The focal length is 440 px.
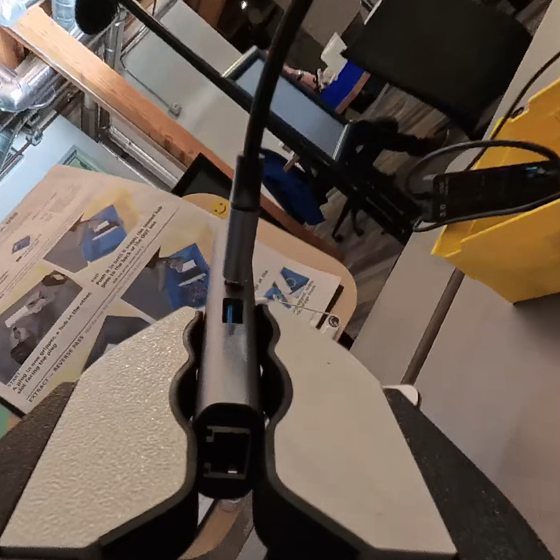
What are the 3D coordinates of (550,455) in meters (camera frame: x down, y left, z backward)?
(0.133, -0.195, -0.328)

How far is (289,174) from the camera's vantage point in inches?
135.88

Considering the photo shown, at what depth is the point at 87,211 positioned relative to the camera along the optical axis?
51.0 cm

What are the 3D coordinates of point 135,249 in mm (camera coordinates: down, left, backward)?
(-28, 161, -467)

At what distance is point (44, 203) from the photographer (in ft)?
1.78

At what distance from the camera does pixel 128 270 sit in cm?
45.4

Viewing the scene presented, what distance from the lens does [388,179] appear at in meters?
2.78

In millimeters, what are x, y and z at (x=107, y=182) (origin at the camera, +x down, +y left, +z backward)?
(-114, 217, -536)

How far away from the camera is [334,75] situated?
8.620ft

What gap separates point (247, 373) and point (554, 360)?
0.38 metres

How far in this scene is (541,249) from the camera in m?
0.40

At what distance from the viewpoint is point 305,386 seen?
9.3cm

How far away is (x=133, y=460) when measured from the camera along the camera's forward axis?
2.75 inches
